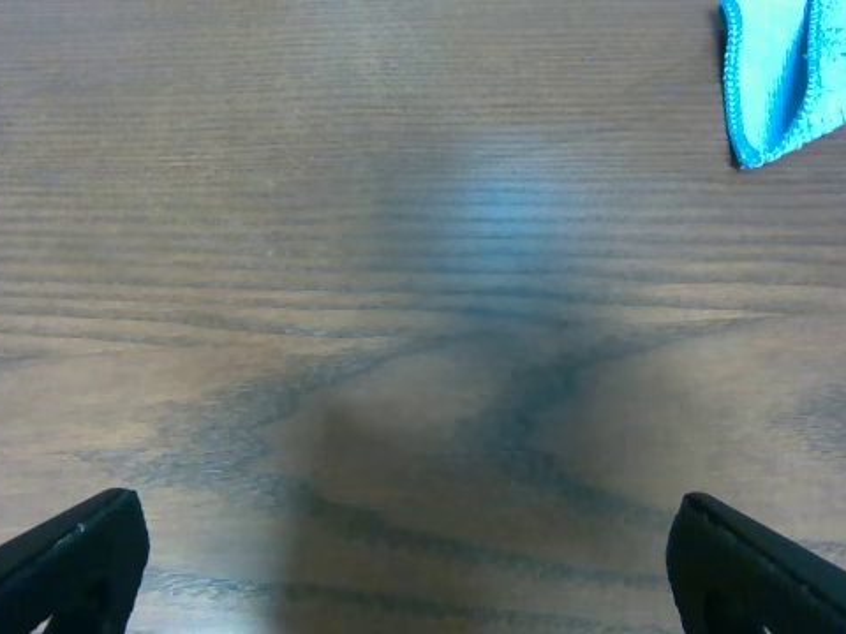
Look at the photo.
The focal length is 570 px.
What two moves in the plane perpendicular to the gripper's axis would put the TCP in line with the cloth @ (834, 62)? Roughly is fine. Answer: Right: 17 cm / up: 6 cm.
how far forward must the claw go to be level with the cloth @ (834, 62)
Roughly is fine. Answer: Approx. 18 cm.
